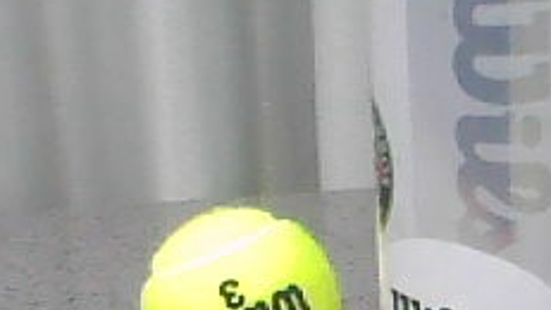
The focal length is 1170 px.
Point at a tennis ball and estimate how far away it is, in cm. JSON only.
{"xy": [244, 296], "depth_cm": 37.4}
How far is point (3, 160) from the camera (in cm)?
69.0
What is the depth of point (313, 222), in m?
0.620
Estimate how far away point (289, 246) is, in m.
0.388
